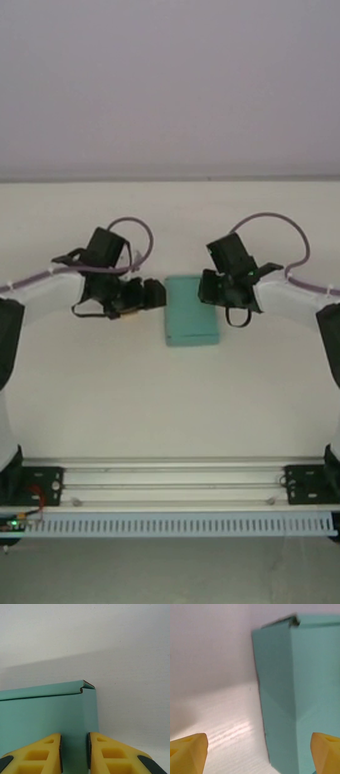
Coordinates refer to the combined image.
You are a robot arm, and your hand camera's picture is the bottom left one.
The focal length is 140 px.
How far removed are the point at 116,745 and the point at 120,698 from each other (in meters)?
0.050

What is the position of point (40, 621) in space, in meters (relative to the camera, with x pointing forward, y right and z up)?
(0.142, -0.047, 0.071)

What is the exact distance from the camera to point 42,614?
14.1 centimetres

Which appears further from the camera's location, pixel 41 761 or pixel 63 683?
pixel 63 683

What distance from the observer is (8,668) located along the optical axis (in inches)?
5.86

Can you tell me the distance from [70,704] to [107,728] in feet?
0.163

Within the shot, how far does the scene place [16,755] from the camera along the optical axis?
62mm

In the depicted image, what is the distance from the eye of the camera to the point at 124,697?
0.386 feet

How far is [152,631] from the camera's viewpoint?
0.115 m

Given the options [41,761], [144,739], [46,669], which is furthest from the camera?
[46,669]

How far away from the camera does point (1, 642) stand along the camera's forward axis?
15.3 cm

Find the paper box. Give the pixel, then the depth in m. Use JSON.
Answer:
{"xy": [30, 720], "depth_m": 0.094}

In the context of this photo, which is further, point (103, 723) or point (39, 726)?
point (103, 723)

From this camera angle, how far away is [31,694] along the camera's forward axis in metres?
0.096

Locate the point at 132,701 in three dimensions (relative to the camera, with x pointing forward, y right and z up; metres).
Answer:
(0.116, 0.038, -0.010)

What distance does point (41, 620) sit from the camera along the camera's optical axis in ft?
0.464

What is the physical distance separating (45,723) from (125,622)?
105 mm
